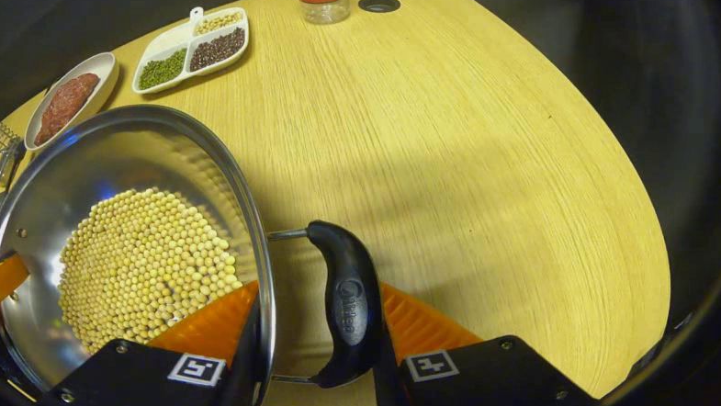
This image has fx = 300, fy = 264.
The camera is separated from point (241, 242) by 6.3 in.
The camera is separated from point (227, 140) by 8.6 in.
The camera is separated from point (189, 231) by 6.7 in.
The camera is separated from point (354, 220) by 7.3 in.
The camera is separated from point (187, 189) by 6.8 in.
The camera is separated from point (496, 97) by 8.8 in.
